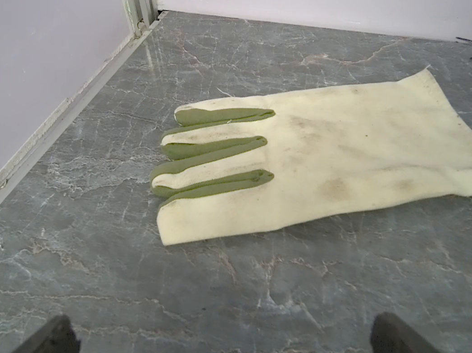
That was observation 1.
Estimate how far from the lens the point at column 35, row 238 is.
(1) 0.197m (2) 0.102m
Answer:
1
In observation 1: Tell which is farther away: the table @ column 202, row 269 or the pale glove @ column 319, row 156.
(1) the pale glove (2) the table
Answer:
1
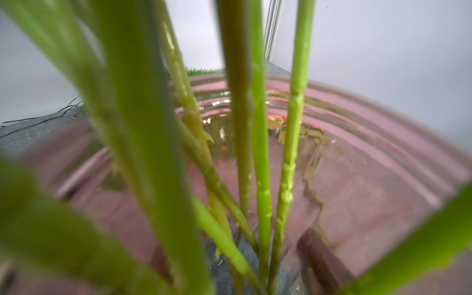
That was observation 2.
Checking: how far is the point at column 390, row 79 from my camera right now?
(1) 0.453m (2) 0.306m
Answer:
1
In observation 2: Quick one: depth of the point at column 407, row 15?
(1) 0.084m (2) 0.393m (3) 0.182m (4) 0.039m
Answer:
2
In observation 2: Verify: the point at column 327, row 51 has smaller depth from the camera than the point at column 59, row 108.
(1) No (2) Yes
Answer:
1
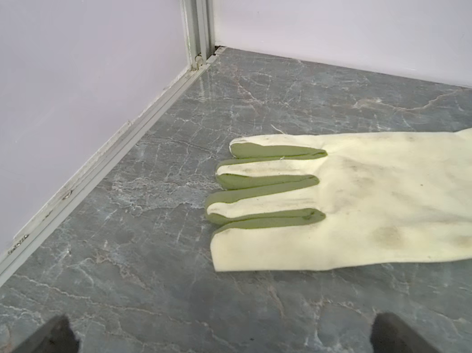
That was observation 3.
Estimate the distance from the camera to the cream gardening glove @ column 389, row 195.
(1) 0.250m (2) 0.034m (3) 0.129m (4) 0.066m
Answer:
1
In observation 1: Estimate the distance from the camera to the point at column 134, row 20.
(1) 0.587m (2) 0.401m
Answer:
2
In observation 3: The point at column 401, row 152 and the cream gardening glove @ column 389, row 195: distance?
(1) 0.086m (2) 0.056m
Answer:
2
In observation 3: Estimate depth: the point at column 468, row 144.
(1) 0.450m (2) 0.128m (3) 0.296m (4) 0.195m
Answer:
3
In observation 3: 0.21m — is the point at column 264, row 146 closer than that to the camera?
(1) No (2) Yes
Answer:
1
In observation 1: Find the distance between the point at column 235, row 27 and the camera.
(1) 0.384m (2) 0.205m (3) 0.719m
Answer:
1
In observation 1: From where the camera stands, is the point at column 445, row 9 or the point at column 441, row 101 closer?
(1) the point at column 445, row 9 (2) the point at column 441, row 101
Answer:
2
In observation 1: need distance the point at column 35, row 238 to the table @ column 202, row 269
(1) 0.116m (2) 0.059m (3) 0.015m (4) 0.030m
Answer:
1
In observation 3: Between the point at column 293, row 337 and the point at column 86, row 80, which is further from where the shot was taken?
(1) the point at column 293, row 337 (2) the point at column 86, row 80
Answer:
2
